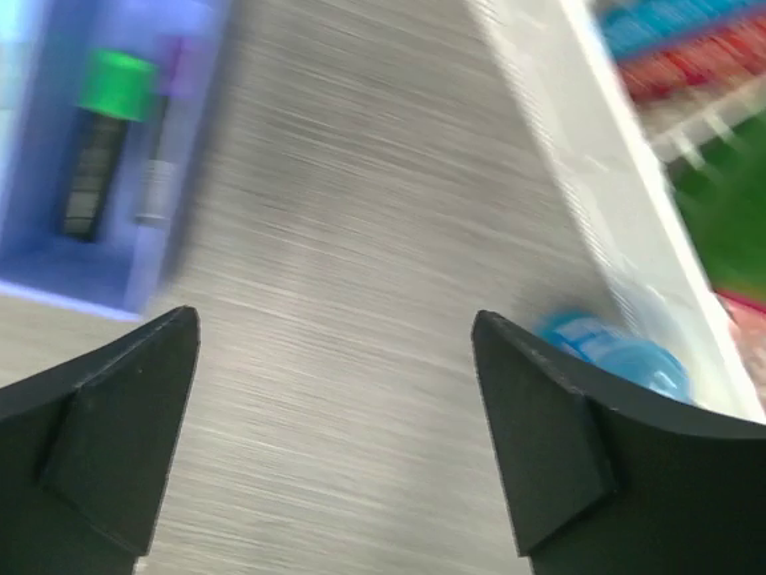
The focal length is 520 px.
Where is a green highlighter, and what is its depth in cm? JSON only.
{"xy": [120, 79], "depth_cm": 27.4}
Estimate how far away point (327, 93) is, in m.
0.304
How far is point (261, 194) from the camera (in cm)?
31.0
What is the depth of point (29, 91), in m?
0.230
